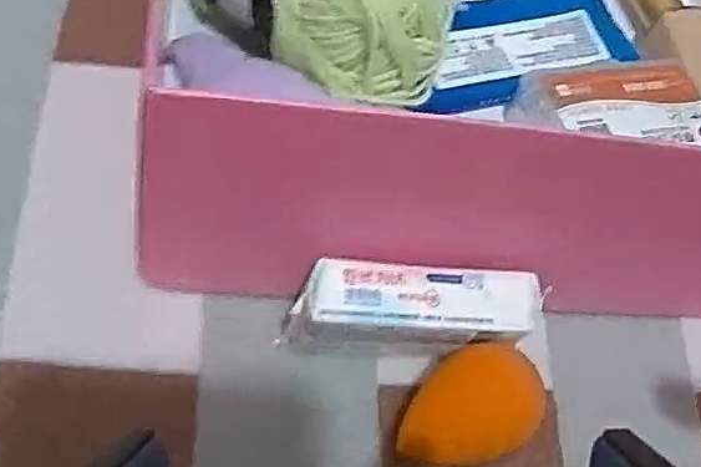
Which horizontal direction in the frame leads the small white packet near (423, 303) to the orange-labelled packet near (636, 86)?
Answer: right
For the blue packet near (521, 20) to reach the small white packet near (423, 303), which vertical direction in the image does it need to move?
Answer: down
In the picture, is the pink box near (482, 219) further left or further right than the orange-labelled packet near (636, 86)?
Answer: left
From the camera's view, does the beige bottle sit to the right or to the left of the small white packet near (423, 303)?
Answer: right
